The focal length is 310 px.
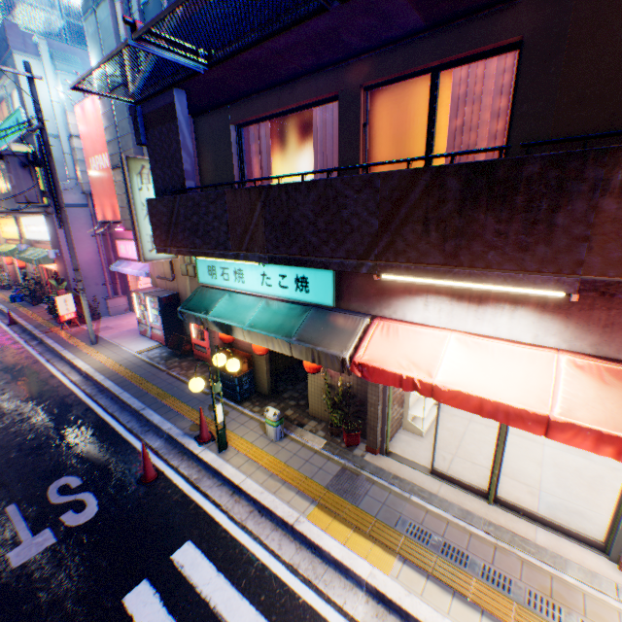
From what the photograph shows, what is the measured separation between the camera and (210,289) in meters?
8.12

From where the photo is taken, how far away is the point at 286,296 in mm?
6535

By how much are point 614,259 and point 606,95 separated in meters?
2.07

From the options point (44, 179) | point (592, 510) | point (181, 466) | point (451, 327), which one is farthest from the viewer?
point (44, 179)

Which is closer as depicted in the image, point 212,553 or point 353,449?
point 212,553

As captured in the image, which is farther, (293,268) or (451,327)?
(293,268)

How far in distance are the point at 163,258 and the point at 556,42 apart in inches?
443

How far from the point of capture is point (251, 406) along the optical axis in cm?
855

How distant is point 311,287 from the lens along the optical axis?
19.9ft

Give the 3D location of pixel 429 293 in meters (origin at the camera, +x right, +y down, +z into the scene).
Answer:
(1.81, -0.28, 4.77)

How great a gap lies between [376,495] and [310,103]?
23.7ft

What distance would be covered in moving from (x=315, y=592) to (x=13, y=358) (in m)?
14.6

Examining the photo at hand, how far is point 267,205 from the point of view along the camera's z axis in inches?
192

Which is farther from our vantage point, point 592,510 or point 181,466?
point 181,466

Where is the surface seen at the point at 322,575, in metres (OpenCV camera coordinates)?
(0.17, 3.95, 4.64)

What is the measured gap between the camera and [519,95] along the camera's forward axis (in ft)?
12.4

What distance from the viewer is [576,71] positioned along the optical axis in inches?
135

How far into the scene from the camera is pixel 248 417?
805 cm

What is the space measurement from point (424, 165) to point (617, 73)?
2107 mm

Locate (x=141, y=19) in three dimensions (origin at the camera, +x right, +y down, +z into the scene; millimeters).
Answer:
(-5419, -9301, 9938)

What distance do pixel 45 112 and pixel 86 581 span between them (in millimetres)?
17969

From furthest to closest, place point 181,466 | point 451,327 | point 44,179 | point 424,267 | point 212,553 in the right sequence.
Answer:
point 44,179, point 181,466, point 212,553, point 451,327, point 424,267

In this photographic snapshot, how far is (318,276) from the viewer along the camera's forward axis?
5.89 m
